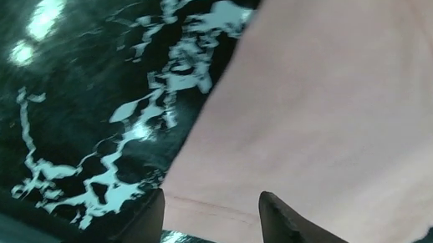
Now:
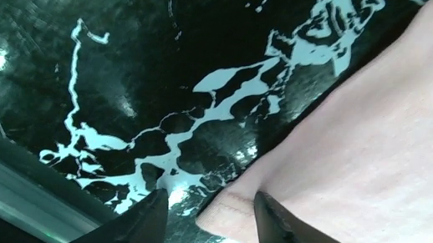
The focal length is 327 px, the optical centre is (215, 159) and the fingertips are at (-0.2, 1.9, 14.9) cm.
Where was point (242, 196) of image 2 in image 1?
[173, 195]
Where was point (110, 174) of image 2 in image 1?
[69, 196]
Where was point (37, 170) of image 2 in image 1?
[12, 205]
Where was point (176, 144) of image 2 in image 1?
[111, 163]
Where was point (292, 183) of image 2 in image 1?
[205, 176]
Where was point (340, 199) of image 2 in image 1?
[247, 182]
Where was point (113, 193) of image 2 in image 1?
[74, 212]
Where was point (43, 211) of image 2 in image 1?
[23, 240]
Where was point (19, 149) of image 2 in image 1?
out of view
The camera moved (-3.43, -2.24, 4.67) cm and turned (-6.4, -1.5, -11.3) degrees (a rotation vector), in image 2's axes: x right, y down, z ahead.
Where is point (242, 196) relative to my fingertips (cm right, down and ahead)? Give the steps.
In image 1: (173, 195)
Lens distortion: small
With the camera's turn undone = (173, 195) rotated by (6.4, 1.5, 11.3) degrees = (179, 151)
Shift in x = 179 - 242 = -63 px
Pixels from centre = 179 - 215 = -36 px
Depth = (focal length * move right - pixels from centre * move ahead) / shift = (327 * (-3.43) - (-36) * 4.67) / (-63) = (-1121.61 - (-168.12)) / (-63) = -953.49 / (-63) = 15.1 cm
Right of the camera = (x - centre x) * depth / focal length = (242 - 215) * 15.1 / 327 = 1.2 cm
Down from the camera = (y - centre y) * depth / focal length = (196 - 159) * 15.1 / 327 = 1.7 cm
From the fingertips = (right, down, depth) - fingertips = (1.2, 1.7, 15.1) - (-0.2, 1.9, 14.9) = (1.4, -0.2, 0.2) cm
Between the fingers? yes
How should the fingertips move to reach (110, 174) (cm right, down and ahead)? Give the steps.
In image 1: (69, 196)
Lens distortion: small
With the camera's turn undone = (69, 196) rotated by (6.4, 1.5, 11.3) degrees = (79, 131)
Shift in y = 131 - 174 = -43 px
Pixels from centre = 131 - 159 = -28 px
Depth = (focal length * move down - pixels from centre * move ahead) / shift = (327 * (-2.24) - (-28) * 4.67) / (-43) = (-732.48 - (-130.76)) / (-43) = -601.72 / (-43) = 14.0 cm
Right of the camera = (x - centre x) * depth / focal length = (110 - 215) * 14.0 / 327 = -4.5 cm
Down from the camera = (y - centre y) * depth / focal length = (174 - 159) * 14.0 / 327 = 0.6 cm
From the fingertips = (right, down, depth) - fingertips = (-4.5, 0.6, 14.0) - (-0.2, 1.9, 14.9) = (-4.3, -1.3, -0.9) cm
Between the fingers? maybe
